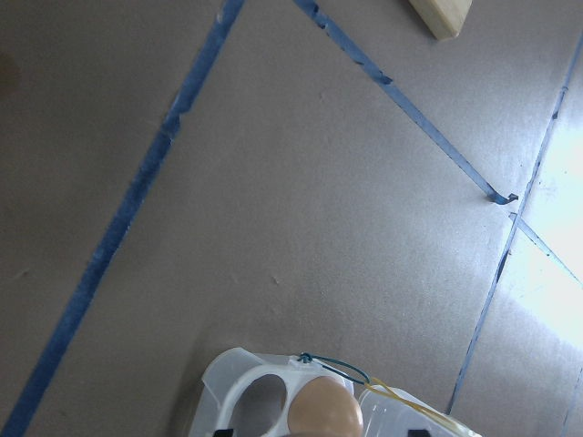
[request] So how far away from us is the point at [115, 157] in this picture? No need to be exact.
[reply] Approximately 8 in.
[request] Distance of the point at [292, 103] from camera < 4 in? Write 1 for yes and 0 for no.
[reply] 0
[request] Range to the point at [212, 18]? No need to be exact.
[reply] Approximately 9 in.
[request] Compute the norm of the vector from the point at [563, 95] to the point at [292, 103]. No need to be exact.
[reply] Approximately 16 in.
[request] Answer this for the image: the point at [398, 29] closer to the camera than the point at [563, 95]? Write 1 for yes and 0 for no.
[reply] 1
[request] What depth would a depth sensor at the camera report for the point at [538, 13]? No need to be exact.
[reply] Approximately 17 in.
